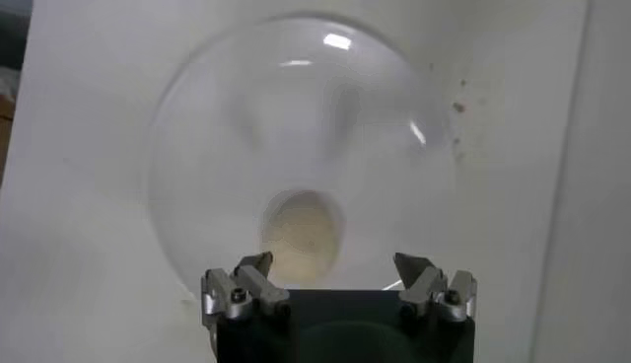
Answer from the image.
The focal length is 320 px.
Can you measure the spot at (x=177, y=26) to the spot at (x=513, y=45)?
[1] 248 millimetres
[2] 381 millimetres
[2]
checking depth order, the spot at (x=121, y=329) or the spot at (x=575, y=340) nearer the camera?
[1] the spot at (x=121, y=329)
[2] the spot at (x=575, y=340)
[1]
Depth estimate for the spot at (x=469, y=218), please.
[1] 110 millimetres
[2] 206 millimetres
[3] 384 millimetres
[3]
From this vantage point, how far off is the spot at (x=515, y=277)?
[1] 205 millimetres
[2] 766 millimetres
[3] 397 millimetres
[3]
